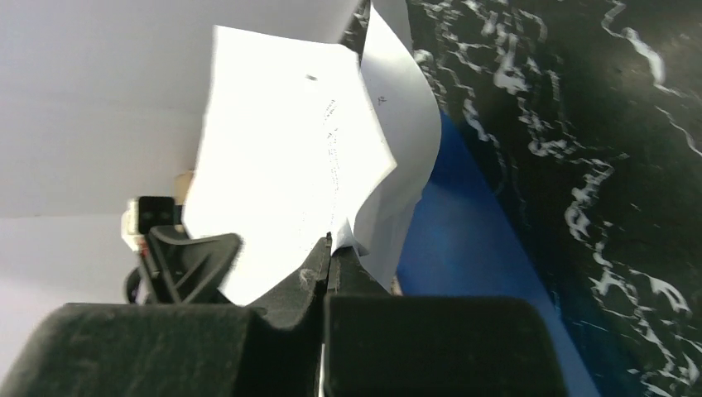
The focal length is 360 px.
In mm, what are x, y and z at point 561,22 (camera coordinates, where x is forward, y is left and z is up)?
(302, -179, 153)

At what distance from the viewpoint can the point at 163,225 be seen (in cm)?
38.4

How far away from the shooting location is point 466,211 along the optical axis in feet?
1.27

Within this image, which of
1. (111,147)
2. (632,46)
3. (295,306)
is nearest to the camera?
(295,306)

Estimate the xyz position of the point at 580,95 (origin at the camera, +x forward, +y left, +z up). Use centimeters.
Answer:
(29.0, -18.7, 8.7)

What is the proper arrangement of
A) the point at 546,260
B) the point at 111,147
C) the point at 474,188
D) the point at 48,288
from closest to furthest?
the point at 546,260, the point at 474,188, the point at 111,147, the point at 48,288

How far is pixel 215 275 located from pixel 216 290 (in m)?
0.02

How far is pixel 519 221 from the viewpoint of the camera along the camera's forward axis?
33.7 centimetres

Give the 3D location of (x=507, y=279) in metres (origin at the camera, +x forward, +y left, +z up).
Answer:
(0.348, -0.152, -0.075)

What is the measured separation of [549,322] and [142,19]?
0.66 metres

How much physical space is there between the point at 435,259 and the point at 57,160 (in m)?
0.80

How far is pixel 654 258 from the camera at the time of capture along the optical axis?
250mm

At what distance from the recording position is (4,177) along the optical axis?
740 millimetres

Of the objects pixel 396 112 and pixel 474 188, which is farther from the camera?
pixel 474 188

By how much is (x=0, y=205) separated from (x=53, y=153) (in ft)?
0.77

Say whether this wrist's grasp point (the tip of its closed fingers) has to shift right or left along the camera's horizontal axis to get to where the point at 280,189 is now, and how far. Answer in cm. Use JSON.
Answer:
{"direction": "left", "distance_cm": 3.9}

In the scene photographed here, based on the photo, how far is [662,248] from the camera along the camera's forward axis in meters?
0.25

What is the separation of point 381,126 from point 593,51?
0.24 meters

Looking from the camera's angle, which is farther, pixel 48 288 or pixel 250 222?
pixel 48 288

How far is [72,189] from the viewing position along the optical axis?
836 mm

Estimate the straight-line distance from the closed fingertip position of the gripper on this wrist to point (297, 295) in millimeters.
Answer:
66

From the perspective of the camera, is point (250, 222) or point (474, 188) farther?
point (474, 188)

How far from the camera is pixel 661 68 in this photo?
0.805 ft

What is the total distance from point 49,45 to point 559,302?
2.440 feet

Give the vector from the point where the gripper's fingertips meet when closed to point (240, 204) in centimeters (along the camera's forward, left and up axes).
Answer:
(13.6, 8.1, 1.6)

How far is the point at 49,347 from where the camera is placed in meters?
0.03

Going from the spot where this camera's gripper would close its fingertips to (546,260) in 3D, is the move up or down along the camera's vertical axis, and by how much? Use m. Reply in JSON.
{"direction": "down", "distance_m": 0.034}
